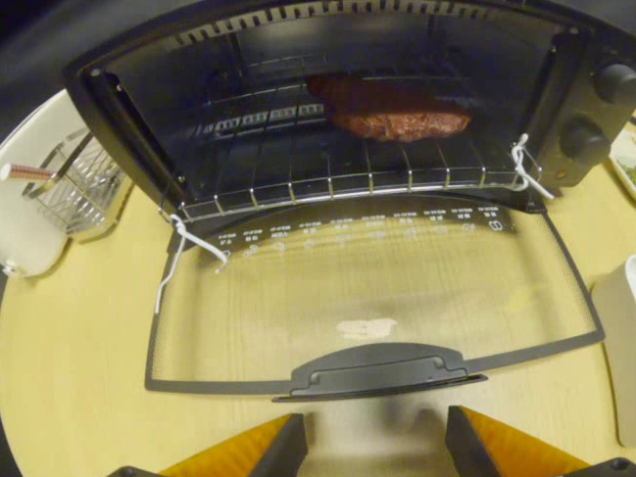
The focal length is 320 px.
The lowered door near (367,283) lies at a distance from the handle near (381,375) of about sixty-six millimetres.
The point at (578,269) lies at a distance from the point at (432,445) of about one hundred seventy-three millimetres.
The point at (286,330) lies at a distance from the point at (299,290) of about thirty-one millimetres.
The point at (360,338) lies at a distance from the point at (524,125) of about one hundred eighty-one millimetres.
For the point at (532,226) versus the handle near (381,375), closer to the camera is the handle near (381,375).
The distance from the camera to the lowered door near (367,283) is one hundred ninety-two millimetres.
